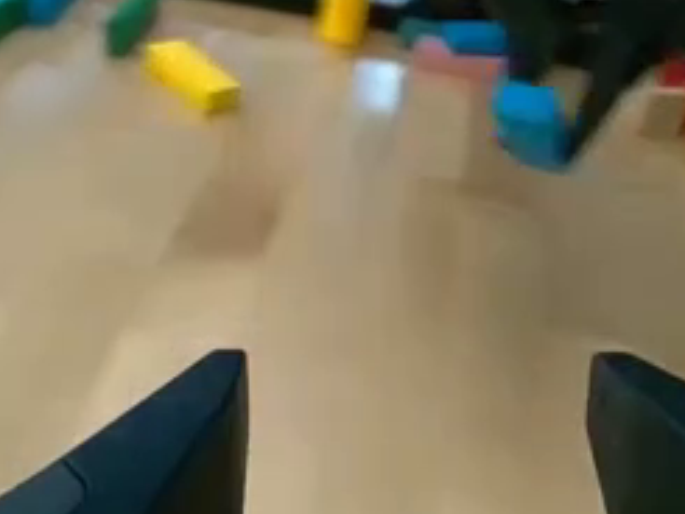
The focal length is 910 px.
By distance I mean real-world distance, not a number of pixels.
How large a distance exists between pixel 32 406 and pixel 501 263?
235mm

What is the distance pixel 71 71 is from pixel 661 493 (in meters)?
0.524

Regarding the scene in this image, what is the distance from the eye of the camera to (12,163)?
1.540 feet

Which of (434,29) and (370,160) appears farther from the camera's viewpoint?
(434,29)

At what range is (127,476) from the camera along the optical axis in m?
0.072

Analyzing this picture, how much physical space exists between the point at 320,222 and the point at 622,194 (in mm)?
183

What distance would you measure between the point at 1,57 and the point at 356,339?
1.023 ft

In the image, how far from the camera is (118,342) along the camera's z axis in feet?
1.243

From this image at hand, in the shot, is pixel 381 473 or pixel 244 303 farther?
pixel 244 303

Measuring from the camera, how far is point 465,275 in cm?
44.6

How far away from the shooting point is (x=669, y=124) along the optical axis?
23.06 inches

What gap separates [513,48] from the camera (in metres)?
0.402

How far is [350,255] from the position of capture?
446 mm

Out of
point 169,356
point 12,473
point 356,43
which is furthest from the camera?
point 356,43

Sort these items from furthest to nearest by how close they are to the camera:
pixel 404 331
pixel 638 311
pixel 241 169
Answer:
pixel 241 169 > pixel 638 311 > pixel 404 331

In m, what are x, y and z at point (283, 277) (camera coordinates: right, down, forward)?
(-0.028, 0.010, 0.425)

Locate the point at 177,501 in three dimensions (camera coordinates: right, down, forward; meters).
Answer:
(-0.013, 0.020, 0.073)

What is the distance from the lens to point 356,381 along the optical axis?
0.381 m

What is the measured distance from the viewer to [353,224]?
467 mm

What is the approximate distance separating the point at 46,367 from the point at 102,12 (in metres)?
0.341

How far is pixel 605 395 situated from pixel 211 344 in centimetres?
29.7

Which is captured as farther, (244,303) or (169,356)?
(244,303)

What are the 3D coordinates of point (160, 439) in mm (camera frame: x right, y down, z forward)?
(-16, 16, 79)
